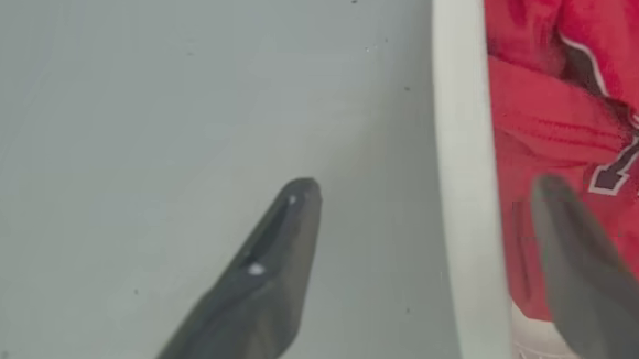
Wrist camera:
[INFO] lens-to-surface at column 577, row 37 distance: 15.9 cm
[INFO] farther item, the surface at column 550, row 108 vs the surface at column 299, row 232: The surface at column 550, row 108
[INFO] distance to the surface at column 636, row 238 minus distance to the surface at column 533, row 85: 3.1 cm
[INFO] nearer to lens (the surface at column 621, row 213 / the surface at column 476, row 51): The surface at column 476, row 51
[INFO] straight-line distance the surface at column 577, row 37 to the surface at column 550, row 108: 2.5 cm
[INFO] est. distance the surface at column 533, row 85 to the surface at column 299, row 232: 10.4 cm
